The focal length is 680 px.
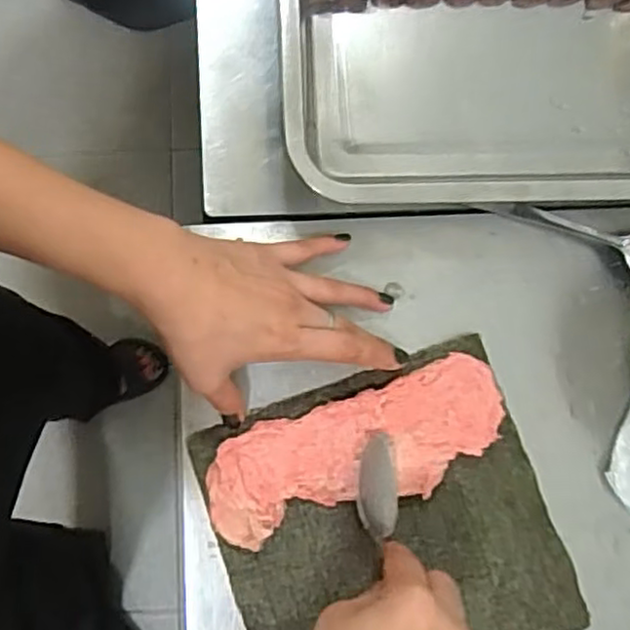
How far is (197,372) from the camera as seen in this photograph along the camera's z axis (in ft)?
1.224

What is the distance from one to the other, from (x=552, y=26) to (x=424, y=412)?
0.942 ft

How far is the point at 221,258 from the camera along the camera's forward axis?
0.364m

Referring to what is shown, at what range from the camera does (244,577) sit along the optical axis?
16.89 inches

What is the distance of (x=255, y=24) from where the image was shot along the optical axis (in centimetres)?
45.0

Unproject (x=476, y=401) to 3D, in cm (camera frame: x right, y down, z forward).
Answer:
(9.3, 4.7, 44.3)

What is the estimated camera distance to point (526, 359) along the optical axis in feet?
1.530

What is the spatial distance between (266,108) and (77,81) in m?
0.940

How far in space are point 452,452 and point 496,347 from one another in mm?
75

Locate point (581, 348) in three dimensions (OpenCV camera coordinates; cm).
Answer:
(16.7, 1.6, 47.2)

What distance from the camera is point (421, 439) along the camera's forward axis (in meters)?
0.435

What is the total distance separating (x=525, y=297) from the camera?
1.528 feet

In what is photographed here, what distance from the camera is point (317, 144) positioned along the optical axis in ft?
1.465

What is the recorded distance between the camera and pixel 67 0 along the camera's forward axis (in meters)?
1.141

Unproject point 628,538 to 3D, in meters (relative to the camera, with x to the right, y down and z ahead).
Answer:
(0.185, 0.129, 0.473)

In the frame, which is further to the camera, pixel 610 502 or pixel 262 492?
pixel 610 502

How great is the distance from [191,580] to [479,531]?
0.571 ft

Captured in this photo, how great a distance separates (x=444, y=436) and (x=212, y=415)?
14.0cm

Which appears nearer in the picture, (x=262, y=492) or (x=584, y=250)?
(x=262, y=492)

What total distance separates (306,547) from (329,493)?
3.4 cm
